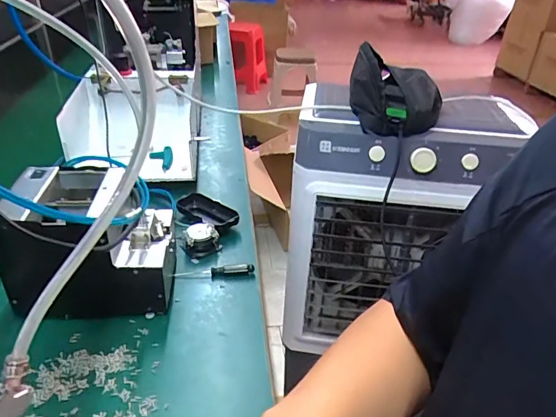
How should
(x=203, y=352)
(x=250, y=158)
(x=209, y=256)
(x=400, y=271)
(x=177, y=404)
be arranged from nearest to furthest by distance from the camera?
(x=177, y=404)
(x=203, y=352)
(x=209, y=256)
(x=400, y=271)
(x=250, y=158)

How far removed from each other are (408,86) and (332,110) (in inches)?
5.39

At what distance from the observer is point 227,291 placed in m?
0.59

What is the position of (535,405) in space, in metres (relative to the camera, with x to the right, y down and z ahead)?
(0.137, 0.105, 0.234)

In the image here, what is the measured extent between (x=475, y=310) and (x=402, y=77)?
1.901 ft

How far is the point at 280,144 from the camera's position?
2234 mm

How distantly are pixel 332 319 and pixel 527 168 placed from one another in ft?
2.32

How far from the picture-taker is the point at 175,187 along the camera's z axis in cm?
79.8

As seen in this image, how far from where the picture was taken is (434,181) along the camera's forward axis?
2.294ft

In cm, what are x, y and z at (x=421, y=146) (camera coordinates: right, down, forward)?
(23.0, -9.9, 70.1)

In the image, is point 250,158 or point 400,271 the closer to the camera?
point 400,271

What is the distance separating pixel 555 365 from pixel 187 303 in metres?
0.44

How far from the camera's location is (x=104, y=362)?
0.49 meters

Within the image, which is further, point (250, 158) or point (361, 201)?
point (250, 158)

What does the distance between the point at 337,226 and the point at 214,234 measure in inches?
9.37

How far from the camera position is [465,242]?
334mm

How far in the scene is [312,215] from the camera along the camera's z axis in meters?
0.78

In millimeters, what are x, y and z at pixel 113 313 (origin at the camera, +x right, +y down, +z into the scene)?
(-198, 127, 530)

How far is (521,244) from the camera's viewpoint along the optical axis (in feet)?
0.91

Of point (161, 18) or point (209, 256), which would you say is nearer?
point (209, 256)

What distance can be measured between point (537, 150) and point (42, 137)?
1207 mm

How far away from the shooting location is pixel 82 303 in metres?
0.51

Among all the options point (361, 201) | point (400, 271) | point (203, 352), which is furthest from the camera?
point (400, 271)
